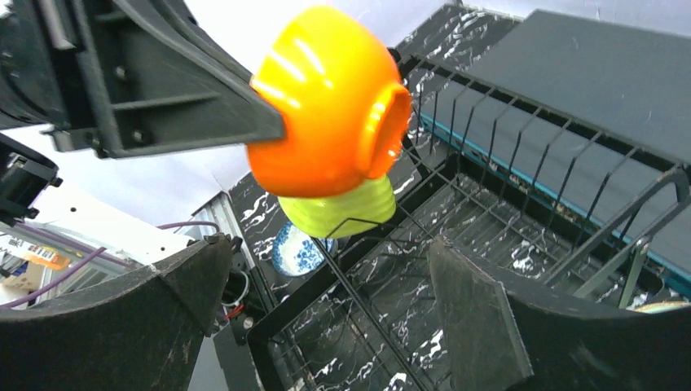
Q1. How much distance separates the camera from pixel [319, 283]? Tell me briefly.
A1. Roughly 0.523 m.

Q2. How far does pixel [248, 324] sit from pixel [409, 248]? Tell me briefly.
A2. 0.298 m

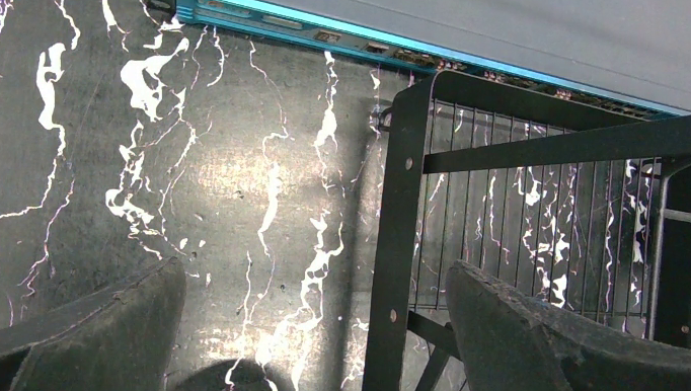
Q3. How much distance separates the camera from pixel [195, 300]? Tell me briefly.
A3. Roughly 0.280 m.

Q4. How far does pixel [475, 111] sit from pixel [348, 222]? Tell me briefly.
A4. 0.140 m

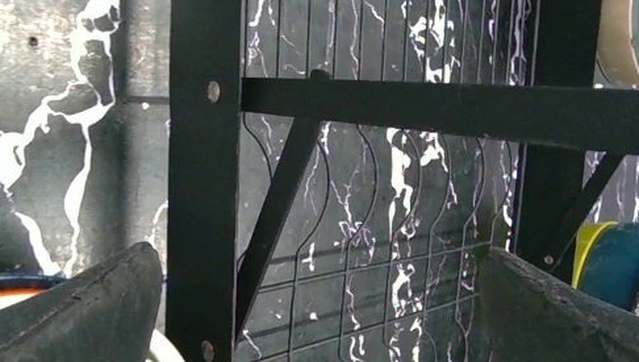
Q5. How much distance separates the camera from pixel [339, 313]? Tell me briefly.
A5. Roughly 0.336 m.

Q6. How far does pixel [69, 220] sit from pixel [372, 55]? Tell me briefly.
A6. 0.188 m

